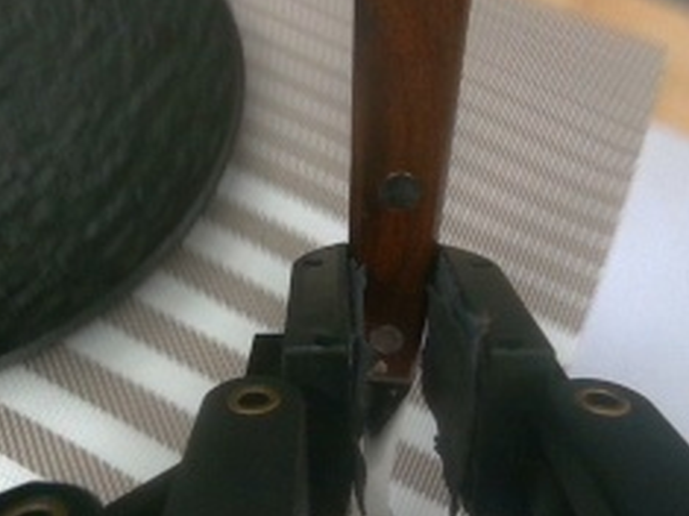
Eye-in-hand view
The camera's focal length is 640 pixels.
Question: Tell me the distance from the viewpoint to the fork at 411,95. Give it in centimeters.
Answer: About 7.5cm from the camera.

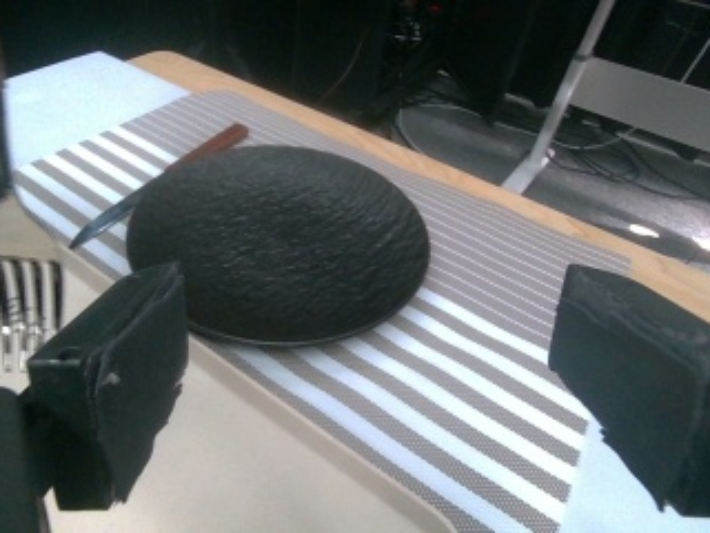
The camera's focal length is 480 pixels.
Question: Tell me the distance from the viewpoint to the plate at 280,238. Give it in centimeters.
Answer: About 34.8cm from the camera.

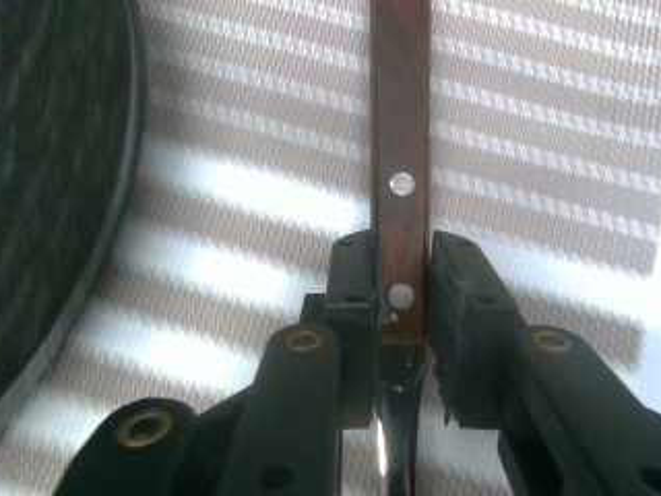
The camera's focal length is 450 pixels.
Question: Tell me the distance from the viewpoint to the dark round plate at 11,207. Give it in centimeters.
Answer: About 10.6cm from the camera.

